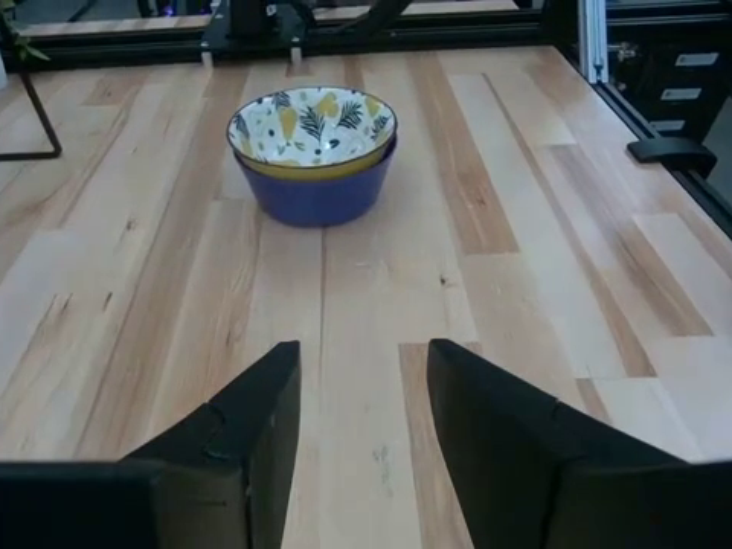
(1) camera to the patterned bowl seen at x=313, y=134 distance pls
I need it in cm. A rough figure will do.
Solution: 40
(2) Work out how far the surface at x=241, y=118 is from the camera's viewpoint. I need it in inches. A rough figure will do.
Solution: 14
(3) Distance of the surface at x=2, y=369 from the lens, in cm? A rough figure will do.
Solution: 26
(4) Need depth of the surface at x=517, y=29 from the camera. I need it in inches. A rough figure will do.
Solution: 24
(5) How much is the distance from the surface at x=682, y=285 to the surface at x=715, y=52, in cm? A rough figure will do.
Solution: 46
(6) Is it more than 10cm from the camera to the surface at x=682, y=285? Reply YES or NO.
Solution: YES
